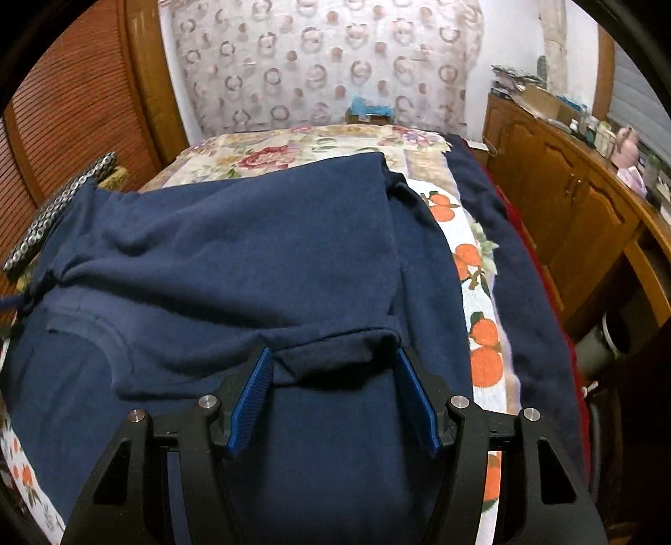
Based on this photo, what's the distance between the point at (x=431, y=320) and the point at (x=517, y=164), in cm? Approx. 161.0 cm.
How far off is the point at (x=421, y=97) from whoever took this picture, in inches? Approx. 53.8 in.
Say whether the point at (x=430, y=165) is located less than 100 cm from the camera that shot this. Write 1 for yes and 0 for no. 1
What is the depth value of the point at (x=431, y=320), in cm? Approx. 13.1 cm.
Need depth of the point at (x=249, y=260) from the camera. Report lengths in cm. Approx. 15.2 cm.
